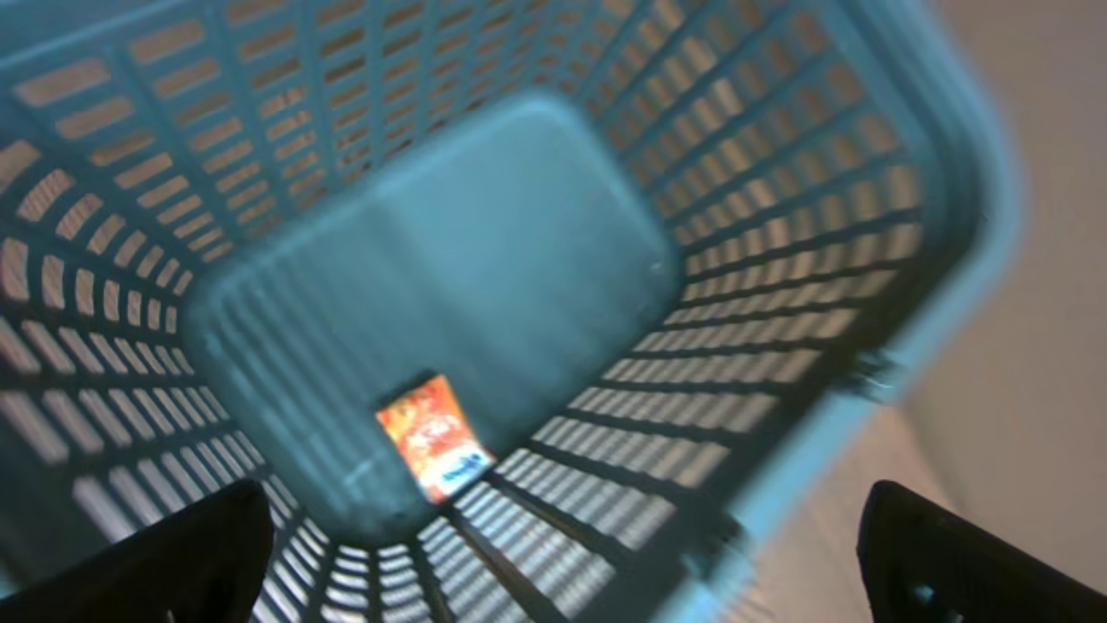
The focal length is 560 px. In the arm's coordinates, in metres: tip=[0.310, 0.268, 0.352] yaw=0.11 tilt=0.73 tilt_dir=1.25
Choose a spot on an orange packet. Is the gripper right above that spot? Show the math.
Orange packet: at (424, 423)
Where the gripper would land: (393, 443)
Offset right in the image ≈ 0.020 m
Offset up in the image ≈ 0.014 m
Image right, in the arm's axes = (cos(yaw), sin(yaw)) = (cos(0.11), sin(0.11)) = (0.994, 0.110)
Image up, in the arm's axes = (-sin(yaw), cos(yaw)) = (-0.110, 0.994)
Move = offset right × image right + offset up × image up = 0.020 × (0.994, 0.110) + 0.014 × (-0.110, 0.994) = (0.018, 0.016) m
Goal = tip + move = (0.310, 0.268) + (0.018, 0.016) = (0.328, 0.284) m
Distance to move = √(0.018² + 0.016²) = 0.024 m
Lined up (within 0.02 m)? 0.024 ≥ 0.02, so no
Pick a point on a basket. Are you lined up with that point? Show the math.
Basket: at (635, 210)
Where the gripper would land: (393, 443)
Offset right in the image ≈ 0.195 m
Offset up in the image ≈ 0.199 m
Image right, in the arm's axes = (cos(yaw), sin(yaw)) = (cos(0.11), sin(0.11)) = (0.994, 0.110)
Image up, in the arm's axes = (-sin(yaw), cos(yaw)) = (-0.110, 0.994)
Move = offset right × image right + offset up × image up = 0.195 × (0.994, 0.110) + 0.199 × (-0.110, 0.994) = (0.172, 0.219) m
Goal = tip + move = (0.310, 0.268) + (0.172, 0.219) = (0.482, 0.487) m
Distance to move = √(0.172² + 0.219²) = 0.278 m
Lined up (within 0.02 m)? 0.278 ≥ 0.02, so no
